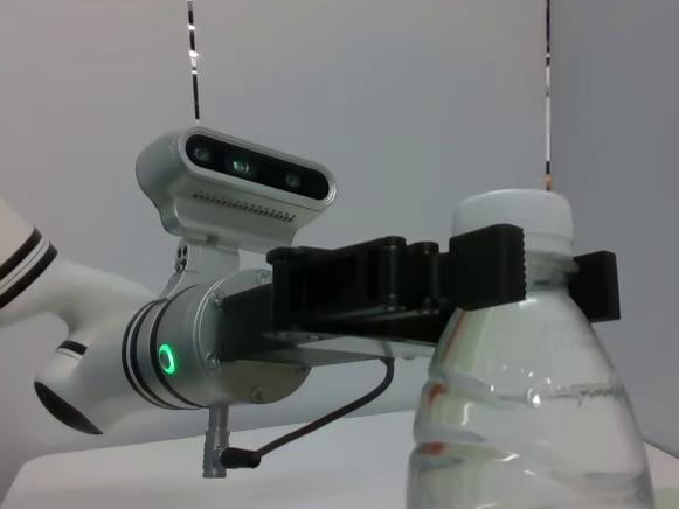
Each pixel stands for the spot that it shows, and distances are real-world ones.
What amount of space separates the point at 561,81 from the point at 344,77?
24.6cm

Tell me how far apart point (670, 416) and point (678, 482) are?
0.277ft

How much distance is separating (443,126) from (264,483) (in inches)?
17.08

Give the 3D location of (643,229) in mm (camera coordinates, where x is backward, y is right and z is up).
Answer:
(-683, 293, 24)

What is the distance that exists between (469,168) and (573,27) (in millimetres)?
185

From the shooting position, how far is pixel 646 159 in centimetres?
67.4

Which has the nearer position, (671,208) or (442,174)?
(671,208)

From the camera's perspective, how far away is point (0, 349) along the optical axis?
722 millimetres

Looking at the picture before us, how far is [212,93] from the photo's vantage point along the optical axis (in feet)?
2.481

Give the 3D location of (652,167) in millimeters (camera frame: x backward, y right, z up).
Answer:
(-667, 295, 82)

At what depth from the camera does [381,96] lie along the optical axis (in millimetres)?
791

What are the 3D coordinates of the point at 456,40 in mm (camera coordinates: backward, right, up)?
(-801, 131, 241)

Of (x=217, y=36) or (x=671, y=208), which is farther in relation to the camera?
(x=217, y=36)

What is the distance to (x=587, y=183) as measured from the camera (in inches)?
30.09

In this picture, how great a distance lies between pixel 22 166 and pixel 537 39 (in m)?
0.575

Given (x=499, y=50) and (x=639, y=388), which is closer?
(x=639, y=388)

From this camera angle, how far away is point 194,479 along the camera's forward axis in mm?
644

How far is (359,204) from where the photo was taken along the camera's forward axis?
79.7 centimetres

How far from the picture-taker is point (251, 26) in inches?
29.85

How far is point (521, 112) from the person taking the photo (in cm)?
82.4

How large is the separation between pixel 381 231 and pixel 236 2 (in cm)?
28.9
